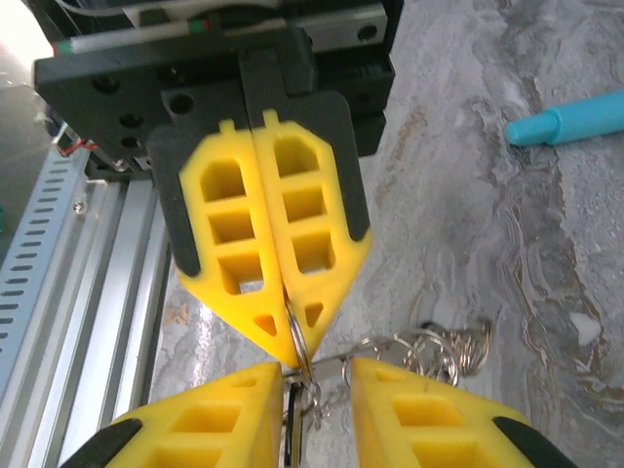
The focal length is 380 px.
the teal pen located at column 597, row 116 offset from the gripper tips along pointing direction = 24.8 centimeters
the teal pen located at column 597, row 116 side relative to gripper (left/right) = right
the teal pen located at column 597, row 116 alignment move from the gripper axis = 23.1 centimeters to the right, 2.8 centimeters up
